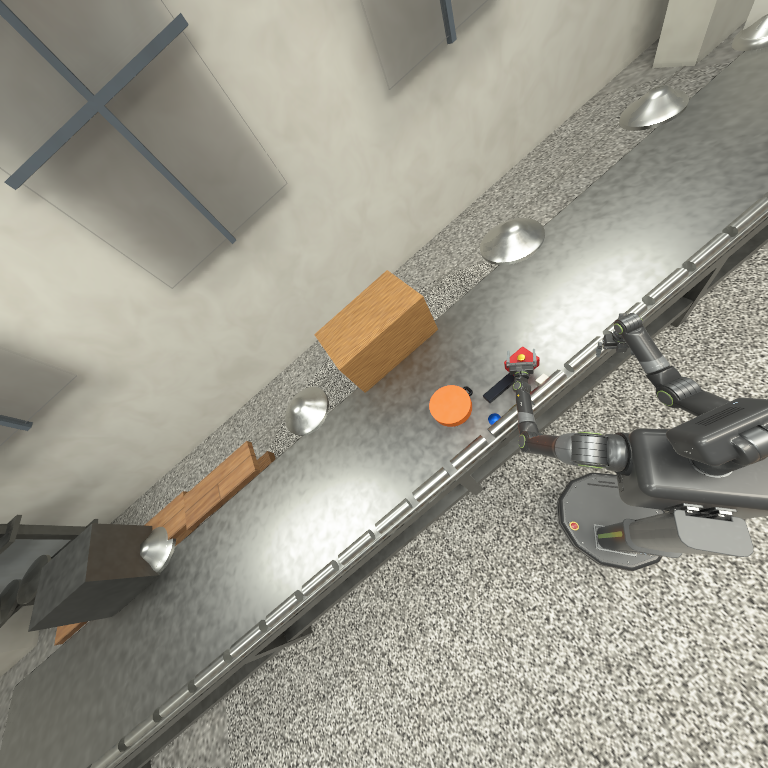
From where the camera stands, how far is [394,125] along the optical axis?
280.7 centimetres

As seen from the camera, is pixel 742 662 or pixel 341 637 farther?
pixel 341 637

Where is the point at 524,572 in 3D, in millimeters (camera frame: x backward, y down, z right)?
(-1919, 1266, 944)

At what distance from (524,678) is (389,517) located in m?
1.32

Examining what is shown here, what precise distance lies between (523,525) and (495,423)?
1018 millimetres

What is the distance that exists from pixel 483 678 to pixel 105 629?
2713 mm

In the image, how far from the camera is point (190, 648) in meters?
1.77

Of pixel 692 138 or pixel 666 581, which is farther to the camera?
pixel 692 138

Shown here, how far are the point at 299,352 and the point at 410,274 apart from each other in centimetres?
180.8

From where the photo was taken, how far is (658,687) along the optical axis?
1.49 meters

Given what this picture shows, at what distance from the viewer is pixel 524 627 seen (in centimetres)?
180.2

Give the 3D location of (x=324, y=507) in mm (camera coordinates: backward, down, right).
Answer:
(-1811, 783, -377)

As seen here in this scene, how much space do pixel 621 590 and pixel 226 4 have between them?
14.657 ft

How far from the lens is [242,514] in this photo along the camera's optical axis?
6.763ft

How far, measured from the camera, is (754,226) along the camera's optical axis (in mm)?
1502

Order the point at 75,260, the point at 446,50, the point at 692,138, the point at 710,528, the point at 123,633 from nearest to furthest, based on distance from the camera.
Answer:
the point at 710,528, the point at 692,138, the point at 123,633, the point at 75,260, the point at 446,50

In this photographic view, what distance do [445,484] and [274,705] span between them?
2334 mm

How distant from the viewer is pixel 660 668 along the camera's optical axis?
1513mm

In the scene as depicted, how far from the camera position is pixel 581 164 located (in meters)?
3.31

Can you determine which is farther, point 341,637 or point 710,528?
point 341,637

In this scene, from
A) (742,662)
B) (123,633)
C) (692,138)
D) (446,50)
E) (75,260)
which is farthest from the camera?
(446,50)

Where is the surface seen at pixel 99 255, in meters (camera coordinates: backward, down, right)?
(-2.316, -1.041, -2.306)

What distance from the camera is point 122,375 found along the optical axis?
295.4 centimetres
